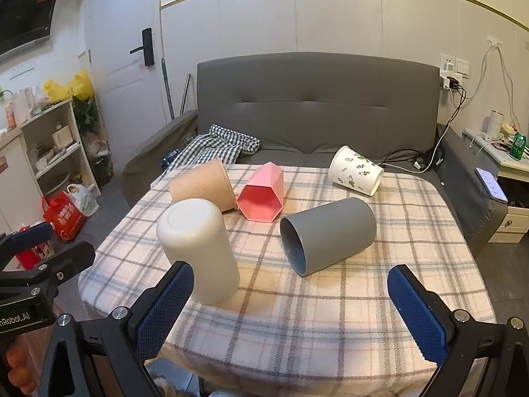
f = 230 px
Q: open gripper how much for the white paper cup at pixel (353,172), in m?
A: 0.058 metres, roughly.
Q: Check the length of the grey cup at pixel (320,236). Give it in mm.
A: My estimate is 117 millimetres.
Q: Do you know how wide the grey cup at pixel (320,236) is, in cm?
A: About 6.6 centimetres, judging by the image.
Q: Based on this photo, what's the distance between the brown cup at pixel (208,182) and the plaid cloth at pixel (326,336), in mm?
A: About 246 millimetres.
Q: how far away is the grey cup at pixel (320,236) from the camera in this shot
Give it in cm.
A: 23.4 centimetres from the camera.
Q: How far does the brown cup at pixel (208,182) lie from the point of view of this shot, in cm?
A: It's 31.4 centimetres away.
